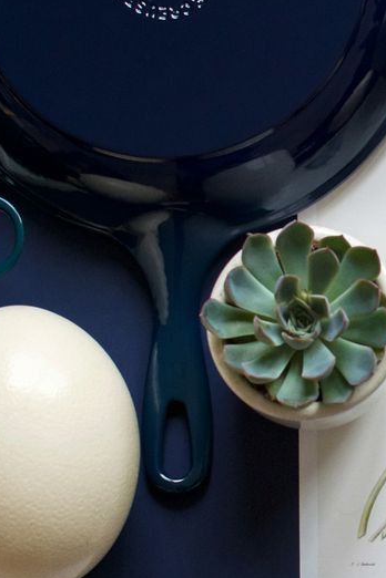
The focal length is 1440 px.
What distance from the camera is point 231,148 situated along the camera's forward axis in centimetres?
103

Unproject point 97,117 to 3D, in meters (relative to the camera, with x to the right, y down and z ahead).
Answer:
(-0.07, -0.12, 1.03)

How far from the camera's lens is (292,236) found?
93 cm

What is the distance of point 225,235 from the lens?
1050 mm

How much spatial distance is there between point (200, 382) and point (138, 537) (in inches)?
4.8

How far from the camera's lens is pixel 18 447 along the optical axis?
0.94 metres

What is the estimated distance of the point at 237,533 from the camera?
1.05 metres

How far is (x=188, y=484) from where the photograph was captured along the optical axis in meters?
1.04

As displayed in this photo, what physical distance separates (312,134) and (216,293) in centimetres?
15

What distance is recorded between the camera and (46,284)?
3.51 feet

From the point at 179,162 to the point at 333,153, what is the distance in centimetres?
11

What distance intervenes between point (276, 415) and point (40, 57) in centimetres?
31

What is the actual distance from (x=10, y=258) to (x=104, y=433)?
0.49 ft

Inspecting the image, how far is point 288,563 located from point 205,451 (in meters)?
0.10

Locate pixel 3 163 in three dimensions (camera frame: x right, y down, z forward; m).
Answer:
(-0.14, -0.09, 1.06)

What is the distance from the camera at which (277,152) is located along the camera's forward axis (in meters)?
1.03

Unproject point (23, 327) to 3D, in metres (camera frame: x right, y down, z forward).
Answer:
(-0.11, 0.03, 0.97)

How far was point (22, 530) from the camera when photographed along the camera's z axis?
95cm
